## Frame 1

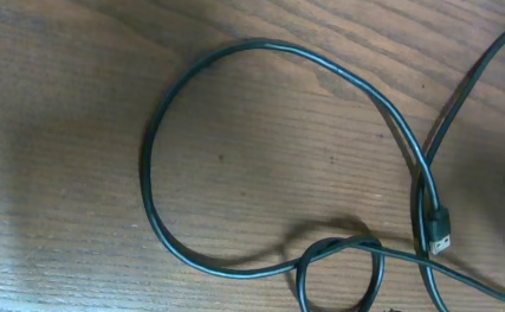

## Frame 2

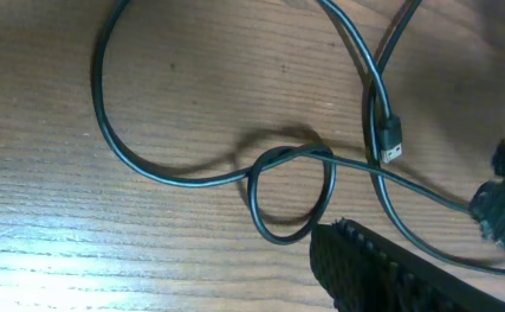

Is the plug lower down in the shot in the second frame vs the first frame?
no
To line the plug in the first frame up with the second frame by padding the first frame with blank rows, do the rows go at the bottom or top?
bottom
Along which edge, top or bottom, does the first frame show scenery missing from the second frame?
top
